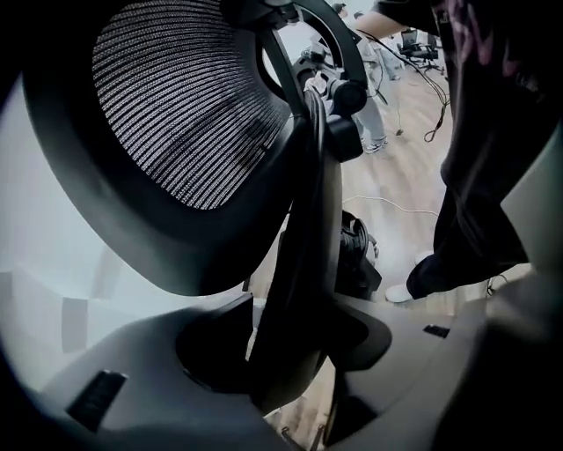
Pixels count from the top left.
- Quick one: depth of the spot at pixel [379, 221]?
A) 4080 mm B) 908 mm C) 1925 mm D) 8648 mm
- B
- Am I right that the spot at pixel [394, 259] is closer to the camera than the spot at pixel [348, 204], or not?
A) No B) Yes
- B
- What's the distance from my viewpoint to the spot at pixel [372, 138]?
A) 123 mm B) 569 mm C) 265 mm D) 1224 mm
- D
- I want to know how far the spot at pixel [397, 295] is from the camera.
A) 376 mm B) 629 mm
- B
- Could you estimate how far the spot at pixel [372, 173] is from the camera?
A) 1947 mm B) 1096 mm C) 617 mm
- B
- Judging from the image, how far is the spot at pixel [359, 166] from the spot at pixel [372, 173]?
A) 190 mm B) 117 mm
- A
